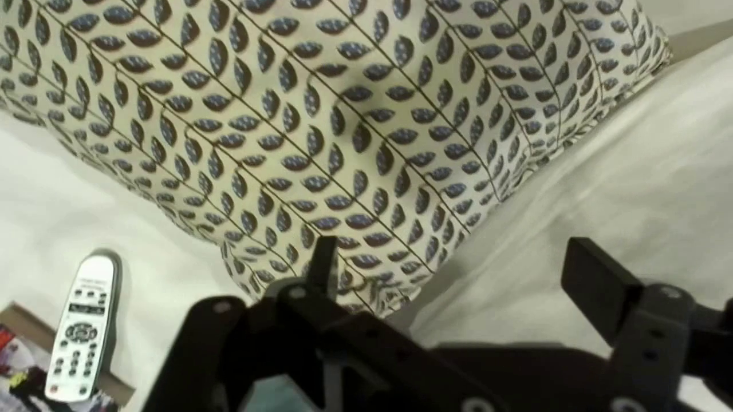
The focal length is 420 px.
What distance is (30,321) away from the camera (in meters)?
0.48

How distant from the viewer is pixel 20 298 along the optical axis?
47.8 cm

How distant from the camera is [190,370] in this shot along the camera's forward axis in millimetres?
85

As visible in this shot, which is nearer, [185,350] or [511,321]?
[185,350]

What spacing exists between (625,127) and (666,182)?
0.06 meters

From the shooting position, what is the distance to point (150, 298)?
1.624ft

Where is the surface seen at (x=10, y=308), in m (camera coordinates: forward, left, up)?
(0.473, 0.405, -0.114)

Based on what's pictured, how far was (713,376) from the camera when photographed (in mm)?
113

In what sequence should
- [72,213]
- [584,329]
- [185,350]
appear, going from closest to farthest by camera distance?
1. [185,350]
2. [584,329]
3. [72,213]

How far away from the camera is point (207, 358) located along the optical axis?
0.09m

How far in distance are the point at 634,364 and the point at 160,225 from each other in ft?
1.61

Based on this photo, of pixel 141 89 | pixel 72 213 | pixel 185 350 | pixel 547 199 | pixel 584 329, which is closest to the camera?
pixel 185 350

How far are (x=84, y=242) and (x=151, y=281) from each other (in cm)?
8.3

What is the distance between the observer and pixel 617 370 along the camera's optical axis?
0.08 meters

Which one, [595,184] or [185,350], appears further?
[595,184]

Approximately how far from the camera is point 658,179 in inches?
15.72

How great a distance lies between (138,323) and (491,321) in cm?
40.3

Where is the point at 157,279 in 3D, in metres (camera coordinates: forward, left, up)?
(0.491, 0.247, -0.084)

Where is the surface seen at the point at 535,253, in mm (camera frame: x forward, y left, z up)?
(403, -159, -44)

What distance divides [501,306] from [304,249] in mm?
199

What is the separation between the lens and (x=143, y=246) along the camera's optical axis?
481 millimetres

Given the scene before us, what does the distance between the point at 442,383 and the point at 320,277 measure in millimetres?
60
